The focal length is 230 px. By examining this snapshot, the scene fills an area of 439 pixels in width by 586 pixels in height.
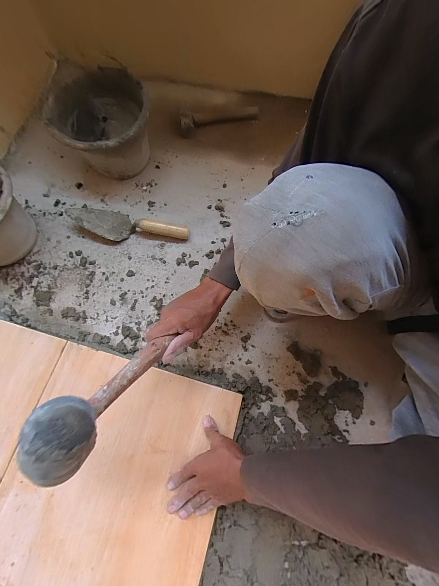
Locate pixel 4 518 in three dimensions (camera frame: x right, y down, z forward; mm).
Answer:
(-388, 405, 409)

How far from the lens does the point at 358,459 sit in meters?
0.226

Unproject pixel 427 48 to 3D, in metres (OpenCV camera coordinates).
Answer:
(0.124, -0.145, 0.135)

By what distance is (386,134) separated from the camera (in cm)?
17.4

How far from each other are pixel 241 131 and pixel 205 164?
0.564 ft

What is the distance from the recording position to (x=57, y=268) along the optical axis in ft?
1.947

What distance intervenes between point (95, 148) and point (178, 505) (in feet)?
2.459

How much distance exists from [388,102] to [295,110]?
0.712 meters

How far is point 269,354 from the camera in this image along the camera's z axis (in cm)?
51.8

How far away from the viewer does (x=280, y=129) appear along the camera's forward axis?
2.339 ft

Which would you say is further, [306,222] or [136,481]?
[136,481]

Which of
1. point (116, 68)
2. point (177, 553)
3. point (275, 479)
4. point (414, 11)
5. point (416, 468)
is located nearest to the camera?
point (414, 11)

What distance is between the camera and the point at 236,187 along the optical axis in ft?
2.145

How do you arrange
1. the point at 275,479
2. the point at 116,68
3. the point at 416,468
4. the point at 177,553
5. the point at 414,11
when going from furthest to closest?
the point at 116,68 → the point at 177,553 → the point at 275,479 → the point at 416,468 → the point at 414,11

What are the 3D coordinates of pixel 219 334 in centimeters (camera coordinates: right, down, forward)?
(0.0, 9.8, 53.3)

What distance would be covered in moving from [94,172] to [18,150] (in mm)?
263

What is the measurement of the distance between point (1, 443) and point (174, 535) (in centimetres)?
37.4

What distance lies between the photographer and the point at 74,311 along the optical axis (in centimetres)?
55.7

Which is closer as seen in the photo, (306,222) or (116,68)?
(306,222)

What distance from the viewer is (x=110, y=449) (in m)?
0.437

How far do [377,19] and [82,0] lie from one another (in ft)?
1.917

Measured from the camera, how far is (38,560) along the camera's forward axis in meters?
0.389

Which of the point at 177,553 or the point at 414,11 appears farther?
the point at 177,553
